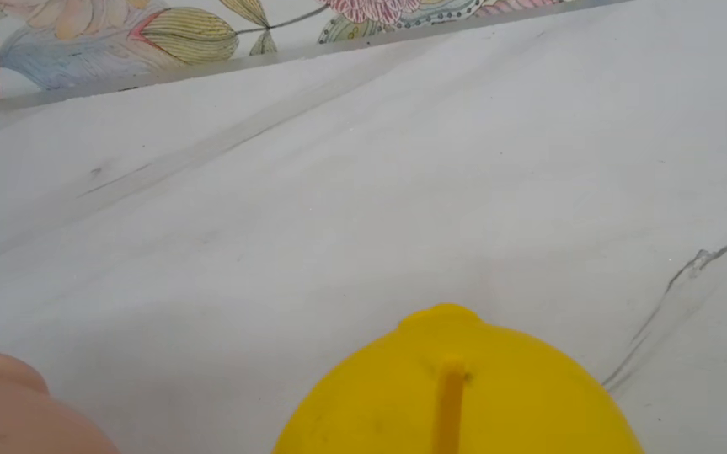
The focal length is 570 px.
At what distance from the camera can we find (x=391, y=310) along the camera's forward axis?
0.856 feet

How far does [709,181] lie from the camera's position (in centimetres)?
27.6

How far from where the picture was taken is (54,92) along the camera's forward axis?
435 millimetres

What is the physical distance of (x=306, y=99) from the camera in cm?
36.7

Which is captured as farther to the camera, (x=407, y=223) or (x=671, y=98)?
(x=671, y=98)

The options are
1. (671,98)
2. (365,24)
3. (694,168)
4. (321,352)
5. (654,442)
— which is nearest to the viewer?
(654,442)

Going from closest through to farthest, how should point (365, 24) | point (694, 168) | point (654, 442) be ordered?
point (654, 442), point (694, 168), point (365, 24)

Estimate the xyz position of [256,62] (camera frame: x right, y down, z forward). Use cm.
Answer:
(-7.3, -11.0, 41.7)

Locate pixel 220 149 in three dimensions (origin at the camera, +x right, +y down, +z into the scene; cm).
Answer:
(-8.2, -4.3, 34.9)

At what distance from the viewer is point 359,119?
348 millimetres

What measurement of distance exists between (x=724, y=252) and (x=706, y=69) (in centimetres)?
13.9

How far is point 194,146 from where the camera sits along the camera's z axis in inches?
13.94

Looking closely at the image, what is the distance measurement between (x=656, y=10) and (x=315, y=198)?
0.27 m

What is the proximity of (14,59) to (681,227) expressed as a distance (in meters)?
0.45

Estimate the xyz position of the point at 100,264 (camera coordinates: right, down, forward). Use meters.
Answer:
(-0.131, 0.018, 0.307)

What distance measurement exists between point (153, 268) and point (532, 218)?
19.2cm

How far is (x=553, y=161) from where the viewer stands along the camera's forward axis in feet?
0.99

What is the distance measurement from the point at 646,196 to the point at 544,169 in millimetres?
54

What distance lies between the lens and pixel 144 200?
33.1cm

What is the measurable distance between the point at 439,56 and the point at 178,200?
18.5cm

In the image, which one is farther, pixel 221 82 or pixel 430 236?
pixel 221 82

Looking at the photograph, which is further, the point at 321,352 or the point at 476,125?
the point at 476,125

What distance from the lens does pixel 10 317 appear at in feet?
0.96
